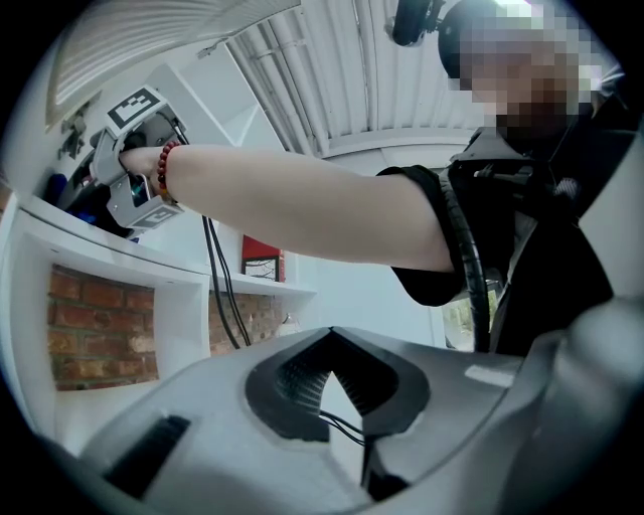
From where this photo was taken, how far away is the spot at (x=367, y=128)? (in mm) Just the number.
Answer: 1446
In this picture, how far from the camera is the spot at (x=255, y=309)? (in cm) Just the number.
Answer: 75.7
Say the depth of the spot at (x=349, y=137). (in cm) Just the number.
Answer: 148.9
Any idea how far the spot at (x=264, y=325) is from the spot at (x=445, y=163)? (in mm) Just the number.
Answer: 2638
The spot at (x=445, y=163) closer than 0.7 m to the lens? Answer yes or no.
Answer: No.
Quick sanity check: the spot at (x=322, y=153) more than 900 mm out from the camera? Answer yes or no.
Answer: Yes.
